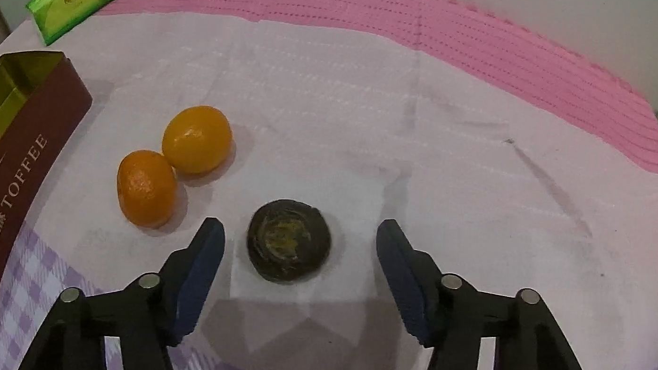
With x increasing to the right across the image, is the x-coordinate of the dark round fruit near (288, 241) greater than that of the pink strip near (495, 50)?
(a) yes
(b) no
b
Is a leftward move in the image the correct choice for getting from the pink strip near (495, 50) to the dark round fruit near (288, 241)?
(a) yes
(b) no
a
